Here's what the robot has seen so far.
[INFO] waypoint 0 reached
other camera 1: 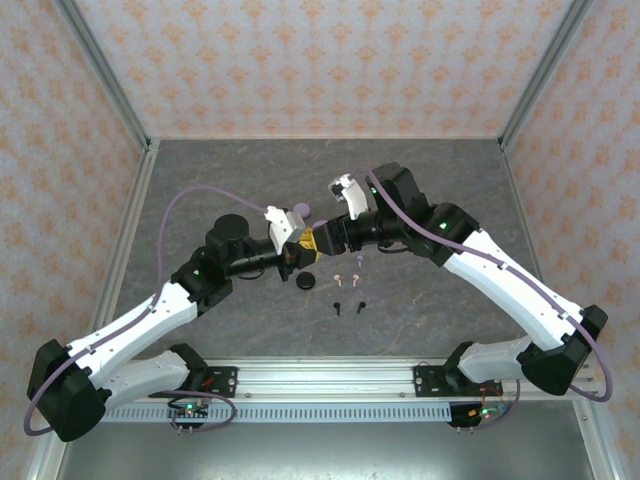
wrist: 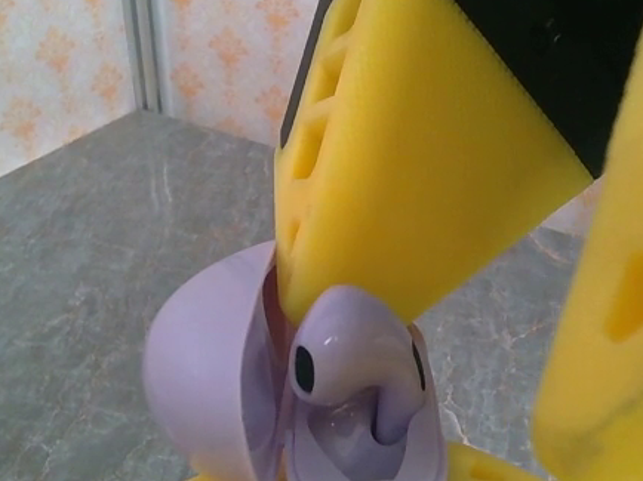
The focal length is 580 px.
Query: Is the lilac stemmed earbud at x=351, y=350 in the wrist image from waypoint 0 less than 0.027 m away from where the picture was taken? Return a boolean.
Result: False
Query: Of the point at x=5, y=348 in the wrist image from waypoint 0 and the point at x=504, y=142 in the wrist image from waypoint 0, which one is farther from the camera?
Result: The point at x=5, y=348 in the wrist image from waypoint 0
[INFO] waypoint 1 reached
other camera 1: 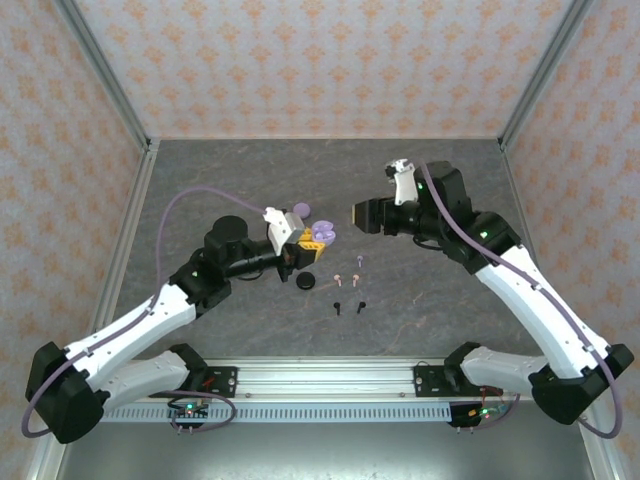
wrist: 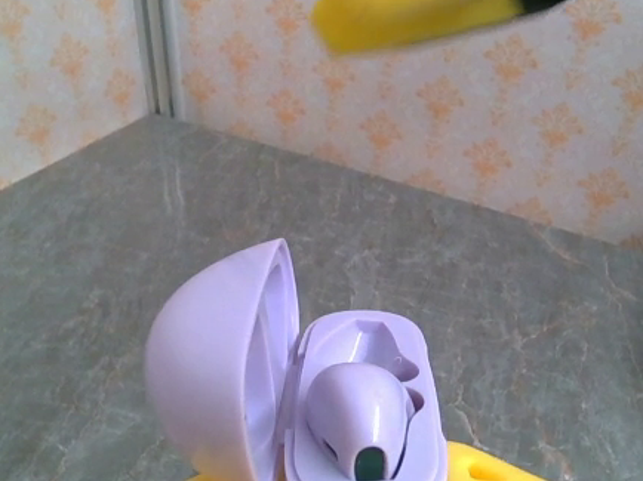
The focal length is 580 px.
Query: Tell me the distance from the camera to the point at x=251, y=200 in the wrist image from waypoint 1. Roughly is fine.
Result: 0.67 m
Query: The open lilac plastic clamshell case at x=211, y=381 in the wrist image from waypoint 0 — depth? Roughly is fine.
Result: 0.06 m
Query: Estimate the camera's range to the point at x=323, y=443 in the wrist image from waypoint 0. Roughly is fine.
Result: 0.07 m
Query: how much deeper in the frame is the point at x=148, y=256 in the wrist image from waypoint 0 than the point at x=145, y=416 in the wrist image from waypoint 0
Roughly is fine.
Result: 0.15 m
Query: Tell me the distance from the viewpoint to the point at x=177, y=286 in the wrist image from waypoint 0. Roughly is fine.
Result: 0.53 m
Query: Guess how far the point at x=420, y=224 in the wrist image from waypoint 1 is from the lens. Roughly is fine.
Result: 0.65 m
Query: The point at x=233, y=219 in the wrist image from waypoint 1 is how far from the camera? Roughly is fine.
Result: 0.64 m
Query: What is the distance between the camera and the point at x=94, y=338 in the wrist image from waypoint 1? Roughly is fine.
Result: 0.48 m
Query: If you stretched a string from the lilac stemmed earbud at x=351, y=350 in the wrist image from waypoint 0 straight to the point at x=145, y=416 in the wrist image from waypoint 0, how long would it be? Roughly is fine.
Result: 0.39 m
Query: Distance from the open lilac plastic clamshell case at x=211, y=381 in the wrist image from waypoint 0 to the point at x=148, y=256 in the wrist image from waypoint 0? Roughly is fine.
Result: 0.53 m
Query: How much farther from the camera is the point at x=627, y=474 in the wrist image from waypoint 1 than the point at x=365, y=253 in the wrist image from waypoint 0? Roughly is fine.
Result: 0.31 m
